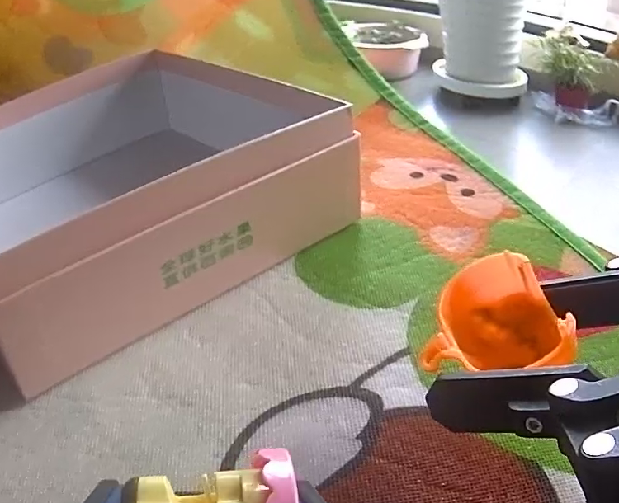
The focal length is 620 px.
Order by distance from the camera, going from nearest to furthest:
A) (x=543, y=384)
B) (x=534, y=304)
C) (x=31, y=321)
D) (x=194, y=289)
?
(x=543, y=384), (x=534, y=304), (x=31, y=321), (x=194, y=289)

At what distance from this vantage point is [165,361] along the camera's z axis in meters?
0.256

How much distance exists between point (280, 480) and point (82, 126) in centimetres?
35.0

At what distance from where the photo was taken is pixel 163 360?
0.840 feet

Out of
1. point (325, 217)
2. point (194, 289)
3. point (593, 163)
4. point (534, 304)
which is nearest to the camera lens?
point (534, 304)

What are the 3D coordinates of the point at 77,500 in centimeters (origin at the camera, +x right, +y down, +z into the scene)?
(-8.2, 8.9, 19.7)

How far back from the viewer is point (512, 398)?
0.521 feet

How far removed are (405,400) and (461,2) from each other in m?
1.775

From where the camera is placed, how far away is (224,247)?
279 millimetres

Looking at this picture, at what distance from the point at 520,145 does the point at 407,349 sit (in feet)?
5.165

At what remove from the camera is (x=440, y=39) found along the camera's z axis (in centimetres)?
214.7

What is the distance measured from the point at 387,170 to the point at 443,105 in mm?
1687

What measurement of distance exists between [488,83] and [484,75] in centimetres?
3.0

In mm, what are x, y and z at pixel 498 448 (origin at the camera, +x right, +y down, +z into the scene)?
(71, 68, 210)

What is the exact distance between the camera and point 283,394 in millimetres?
239

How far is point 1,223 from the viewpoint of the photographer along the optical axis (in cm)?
36.5

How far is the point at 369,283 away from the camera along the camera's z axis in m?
0.297

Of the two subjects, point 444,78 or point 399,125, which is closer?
point 399,125

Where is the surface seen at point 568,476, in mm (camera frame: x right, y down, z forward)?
(95, 75, 196)

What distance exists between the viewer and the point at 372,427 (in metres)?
0.224

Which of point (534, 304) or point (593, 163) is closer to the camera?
point (534, 304)

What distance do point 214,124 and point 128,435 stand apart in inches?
9.72
